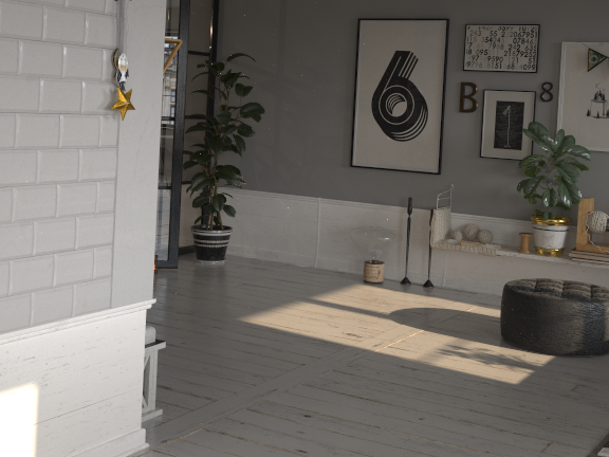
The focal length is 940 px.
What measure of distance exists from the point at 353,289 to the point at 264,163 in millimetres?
1662

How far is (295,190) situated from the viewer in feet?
26.7

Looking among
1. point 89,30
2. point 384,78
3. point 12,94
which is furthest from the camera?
point 384,78

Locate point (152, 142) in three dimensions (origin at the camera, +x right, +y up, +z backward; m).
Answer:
(-0.59, 0.34, -3.63)

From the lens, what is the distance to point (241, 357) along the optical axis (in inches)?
205

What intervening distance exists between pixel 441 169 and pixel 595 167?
4.01ft

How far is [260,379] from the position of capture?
4.81m

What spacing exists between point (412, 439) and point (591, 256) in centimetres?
299

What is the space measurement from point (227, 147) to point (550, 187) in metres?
2.56

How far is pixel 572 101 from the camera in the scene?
6.77 meters

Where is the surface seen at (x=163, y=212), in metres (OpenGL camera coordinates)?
(-1.13, 0.14, -7.58)

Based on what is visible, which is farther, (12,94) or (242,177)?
(242,177)

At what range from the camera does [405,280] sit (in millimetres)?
7485

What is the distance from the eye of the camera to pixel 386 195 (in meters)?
7.67

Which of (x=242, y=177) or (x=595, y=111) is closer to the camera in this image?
(x=595, y=111)

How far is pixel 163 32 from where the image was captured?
3.60 meters

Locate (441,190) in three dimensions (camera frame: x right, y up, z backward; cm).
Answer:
(109, 30, -741)

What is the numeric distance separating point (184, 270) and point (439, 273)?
6.71 feet

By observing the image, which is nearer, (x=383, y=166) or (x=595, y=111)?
(x=595, y=111)

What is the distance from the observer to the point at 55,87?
3.17 meters

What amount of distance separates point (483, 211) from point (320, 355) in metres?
2.49

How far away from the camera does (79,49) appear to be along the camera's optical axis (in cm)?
325

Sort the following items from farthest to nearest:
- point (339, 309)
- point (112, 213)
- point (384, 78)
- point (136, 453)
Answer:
point (384, 78)
point (339, 309)
point (136, 453)
point (112, 213)
